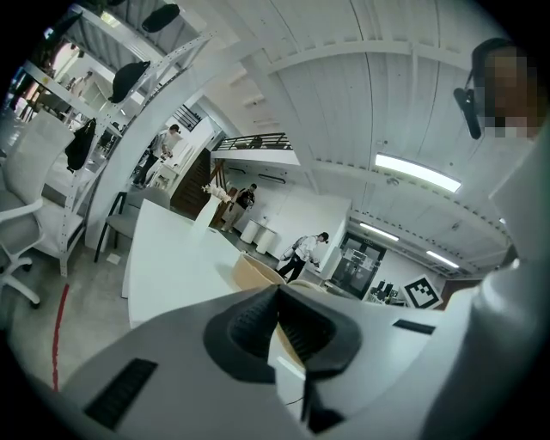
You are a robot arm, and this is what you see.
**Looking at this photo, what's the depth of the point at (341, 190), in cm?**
316.2

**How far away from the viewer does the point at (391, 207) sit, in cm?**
247.1

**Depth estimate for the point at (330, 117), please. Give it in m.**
1.544

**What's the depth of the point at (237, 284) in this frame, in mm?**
416

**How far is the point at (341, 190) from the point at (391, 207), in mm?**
1320

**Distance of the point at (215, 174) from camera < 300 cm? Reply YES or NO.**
NO.

